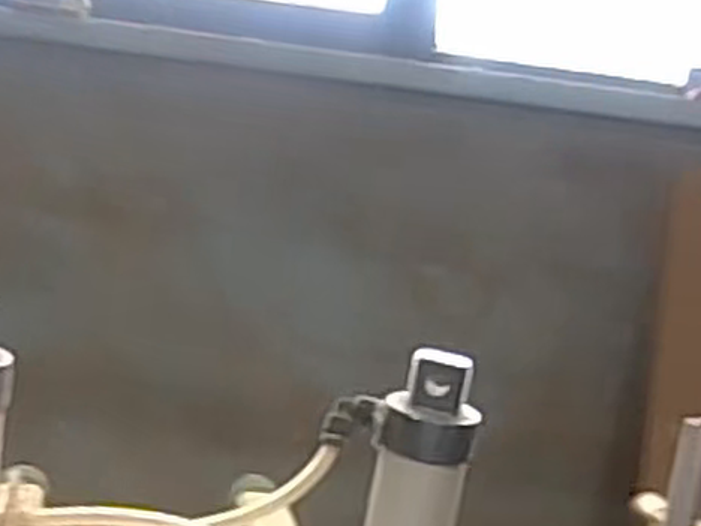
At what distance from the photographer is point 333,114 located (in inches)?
78.58

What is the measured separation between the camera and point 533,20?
205.3cm

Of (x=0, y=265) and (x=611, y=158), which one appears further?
(x=0, y=265)

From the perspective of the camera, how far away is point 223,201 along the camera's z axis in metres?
2.06

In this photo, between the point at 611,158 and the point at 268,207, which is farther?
the point at 268,207

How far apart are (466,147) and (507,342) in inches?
14.64

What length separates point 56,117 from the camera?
2.03 meters

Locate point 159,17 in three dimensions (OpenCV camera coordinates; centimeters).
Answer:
(-33.3, -42.8, 185.8)

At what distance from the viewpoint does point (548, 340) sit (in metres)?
1.95

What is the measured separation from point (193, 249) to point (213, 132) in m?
0.23

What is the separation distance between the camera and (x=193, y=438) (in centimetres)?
209.1

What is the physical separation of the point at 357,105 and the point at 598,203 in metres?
0.48

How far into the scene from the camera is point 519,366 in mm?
1976

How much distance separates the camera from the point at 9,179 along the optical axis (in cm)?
205.6

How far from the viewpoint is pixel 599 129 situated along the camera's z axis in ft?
6.09

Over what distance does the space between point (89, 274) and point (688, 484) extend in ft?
5.32

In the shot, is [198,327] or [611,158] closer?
[611,158]

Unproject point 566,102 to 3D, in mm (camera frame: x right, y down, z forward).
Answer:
(382, -282, 1866)

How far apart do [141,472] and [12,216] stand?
0.56 metres

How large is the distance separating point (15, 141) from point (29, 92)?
0.10 meters

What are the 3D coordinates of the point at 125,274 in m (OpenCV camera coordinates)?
(-0.442, 0.024, 2.077)
